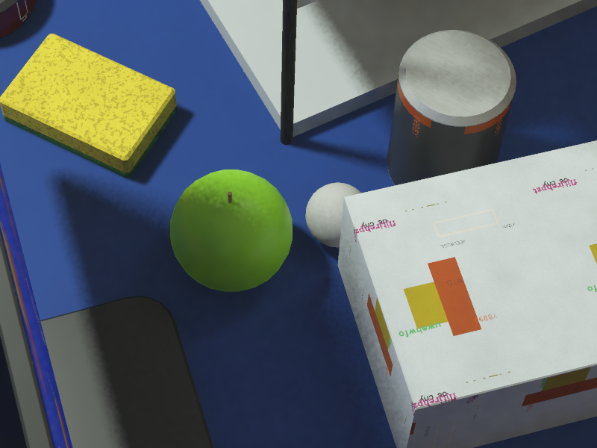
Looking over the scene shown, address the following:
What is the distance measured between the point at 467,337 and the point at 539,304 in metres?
0.05

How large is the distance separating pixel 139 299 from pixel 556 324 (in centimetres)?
27.0

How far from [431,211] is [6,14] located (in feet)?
1.16

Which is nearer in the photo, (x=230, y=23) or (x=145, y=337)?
(x=145, y=337)

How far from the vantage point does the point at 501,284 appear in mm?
865

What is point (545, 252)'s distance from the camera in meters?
0.88

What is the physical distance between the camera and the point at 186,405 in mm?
909

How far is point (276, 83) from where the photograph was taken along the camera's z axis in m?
1.02

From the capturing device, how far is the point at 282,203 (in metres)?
0.93

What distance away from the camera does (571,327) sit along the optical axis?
2.796 feet

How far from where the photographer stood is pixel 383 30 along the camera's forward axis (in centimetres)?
104.9

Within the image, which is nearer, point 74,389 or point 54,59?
point 74,389

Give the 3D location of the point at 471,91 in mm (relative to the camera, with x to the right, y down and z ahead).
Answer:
(108, -82, 910)

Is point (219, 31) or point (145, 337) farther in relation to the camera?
point (219, 31)

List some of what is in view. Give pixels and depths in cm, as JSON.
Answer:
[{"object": "sponge", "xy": [89, 105], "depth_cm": 100.0}]

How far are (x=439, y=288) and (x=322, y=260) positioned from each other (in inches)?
5.10

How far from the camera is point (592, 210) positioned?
0.89 m

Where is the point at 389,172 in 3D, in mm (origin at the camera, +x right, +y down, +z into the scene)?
(62, -35, 999)
